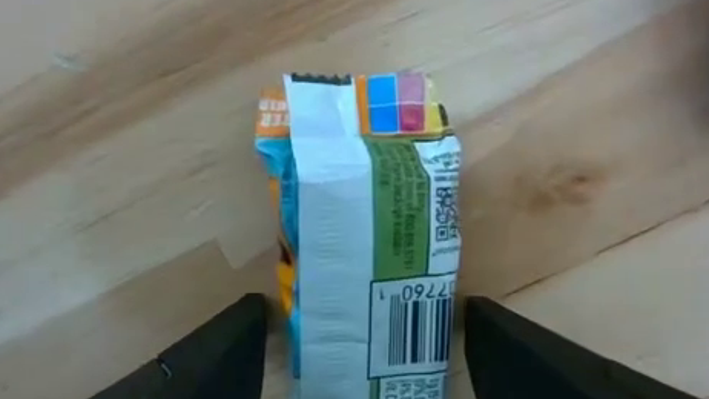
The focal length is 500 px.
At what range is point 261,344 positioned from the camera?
9.5 cm

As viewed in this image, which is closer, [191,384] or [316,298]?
[191,384]

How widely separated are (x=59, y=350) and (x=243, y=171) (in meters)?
0.062

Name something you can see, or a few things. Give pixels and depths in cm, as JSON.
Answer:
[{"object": "green-and-white bar", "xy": [370, 258], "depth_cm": 8.7}]

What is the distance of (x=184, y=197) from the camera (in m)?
0.103

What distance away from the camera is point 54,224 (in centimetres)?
10.1

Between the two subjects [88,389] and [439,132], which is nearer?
[439,132]

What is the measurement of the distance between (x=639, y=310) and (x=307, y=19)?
0.099 m

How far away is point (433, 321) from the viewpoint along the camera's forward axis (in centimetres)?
9.2

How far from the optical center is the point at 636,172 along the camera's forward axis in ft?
0.361

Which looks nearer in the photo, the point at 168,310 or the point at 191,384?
the point at 191,384

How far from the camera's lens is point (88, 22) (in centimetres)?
9.3

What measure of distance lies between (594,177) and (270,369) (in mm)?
82

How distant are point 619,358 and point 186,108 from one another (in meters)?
0.115

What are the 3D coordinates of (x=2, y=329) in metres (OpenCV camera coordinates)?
(-0.080, 0.029, 0.106)

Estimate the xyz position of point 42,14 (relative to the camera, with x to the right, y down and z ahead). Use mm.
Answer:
(-59, -35, 91)

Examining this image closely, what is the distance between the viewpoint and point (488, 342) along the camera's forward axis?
3.66 inches

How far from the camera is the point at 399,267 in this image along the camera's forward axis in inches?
3.50
